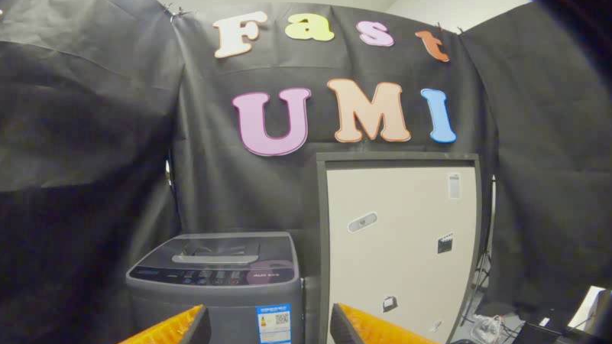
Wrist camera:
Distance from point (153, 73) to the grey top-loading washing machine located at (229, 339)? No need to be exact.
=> 34 inches
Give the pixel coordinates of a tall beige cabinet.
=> (400, 260)
